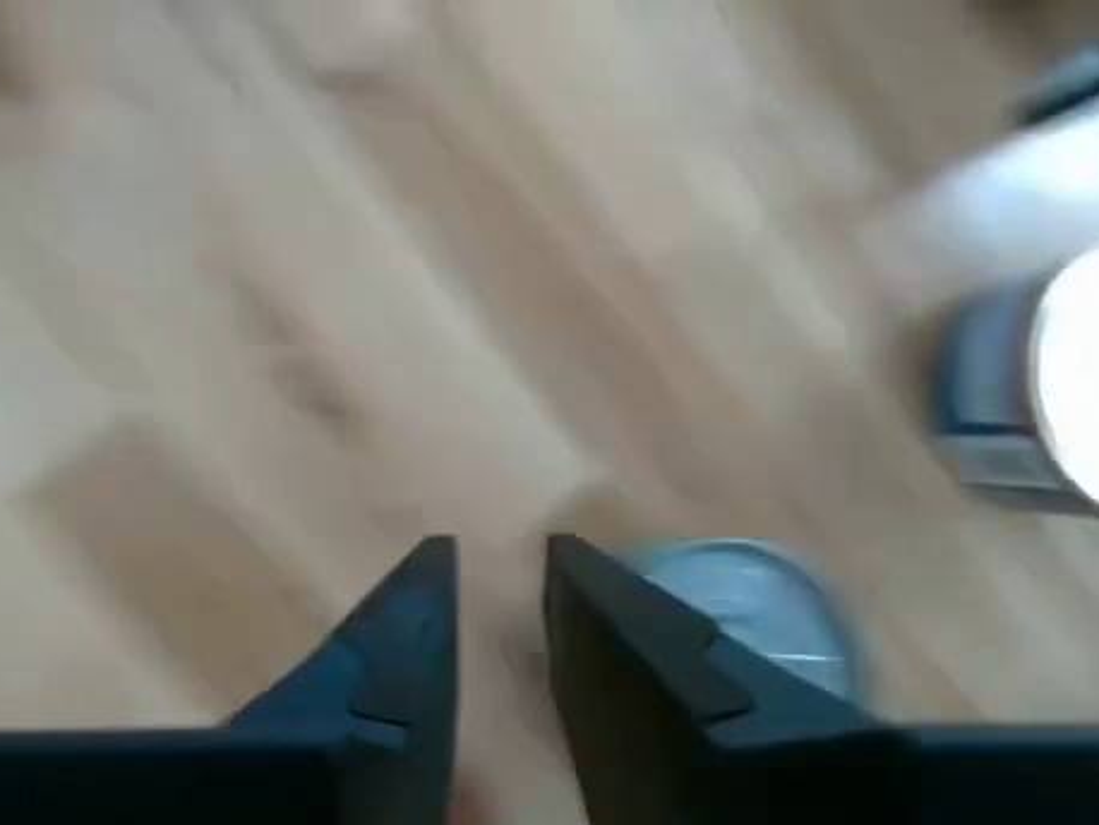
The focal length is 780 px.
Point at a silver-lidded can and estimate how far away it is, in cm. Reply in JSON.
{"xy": [1064, 348], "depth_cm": 22.4}
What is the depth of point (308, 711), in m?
0.060
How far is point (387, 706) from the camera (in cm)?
6.1
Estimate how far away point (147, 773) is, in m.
0.035
